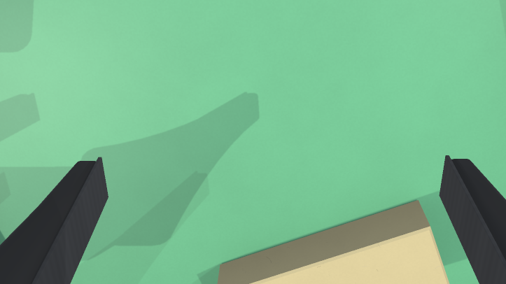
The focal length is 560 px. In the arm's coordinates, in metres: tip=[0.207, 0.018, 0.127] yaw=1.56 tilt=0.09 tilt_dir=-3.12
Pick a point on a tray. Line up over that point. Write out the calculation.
Tray: at (257, 96)
Where the gripper would land: (274, 55)
Error right in the image ≈ -0.006 m
Error up in the image ≈ -0.016 m
Image right, in the arm's axes = (cos(yaw), sin(yaw)) = (cos(1.56), sin(1.56)) = (0.011, 1.000)
Image up, in the arm's axes = (-sin(yaw), cos(yaw)) = (-1.000, 0.011)
Move = error right * image right + error up * image up = -0.006 * (0.011, 1.000) + (-0.016) * (-1.000, 0.011) = (0.016, -0.006) m
Target = tip + move = (0.207, 0.018) + (0.016, -0.006) = (0.223, 0.012) m
Distance to move = sqrt(0.016^2 + (-0.006)^2) = 0.017 m
Lined up before moving (within 0.02 m)? 0.017 < 0.02, so yes
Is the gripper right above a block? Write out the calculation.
Block: at (350, 255)
Where the gripper would land: (274, 55)
Error right in the image ≈ 0.029 m
Error up in the image ≈ -0.071 m
Image right, in the arm's axes = (cos(yaw), sin(yaw)) = (cos(1.56), sin(1.56)) = (0.011, 1.000)
Image up, in the arm's axes = (-sin(yaw), cos(yaw)) = (-1.000, 0.011)
Move = error right * image right + error up * image up = 0.029 * (0.011, 1.000) + (-0.071) * (-1.000, 0.011) = (0.071, 0.028) m
Target = tip + move = (0.207, 0.018) + (0.071, 0.028) = (0.278, 0.046) m
Distance to move = sqrt(0.071^2 + 0.028^2) = 0.076 m
Lined up (within 0.02 m)? 0.076 >= 0.02, so no
